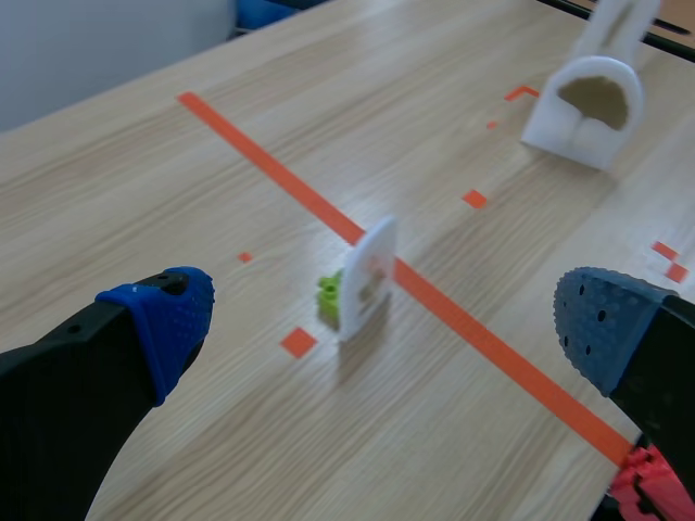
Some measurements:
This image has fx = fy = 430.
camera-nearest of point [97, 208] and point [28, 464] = point [28, 464]
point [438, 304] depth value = 33.4cm
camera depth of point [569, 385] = 29.9cm
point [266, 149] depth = 43.2cm
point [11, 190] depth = 38.8cm
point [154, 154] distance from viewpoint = 42.2cm
